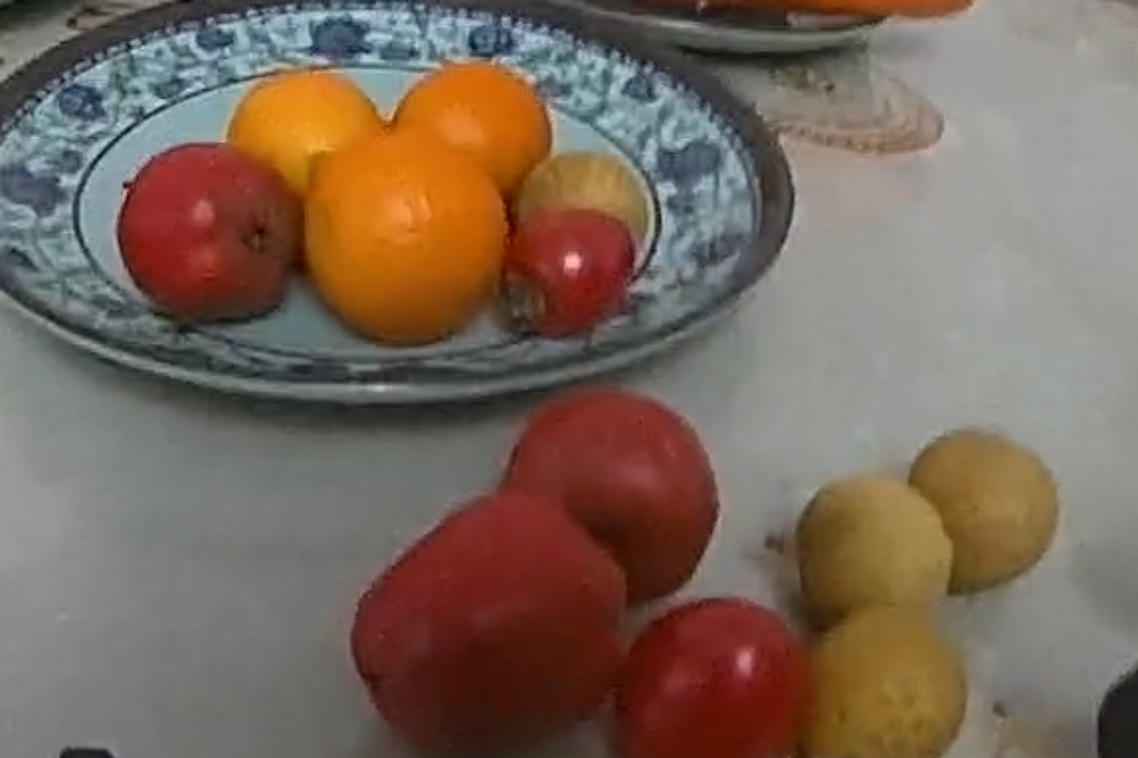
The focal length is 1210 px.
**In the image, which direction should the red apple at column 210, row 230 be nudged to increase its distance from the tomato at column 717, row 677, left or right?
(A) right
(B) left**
(B) left

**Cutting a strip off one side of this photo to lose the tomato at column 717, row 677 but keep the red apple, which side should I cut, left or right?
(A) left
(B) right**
(B) right

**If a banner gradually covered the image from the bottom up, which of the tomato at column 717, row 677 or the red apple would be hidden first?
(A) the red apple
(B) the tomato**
(B) the tomato

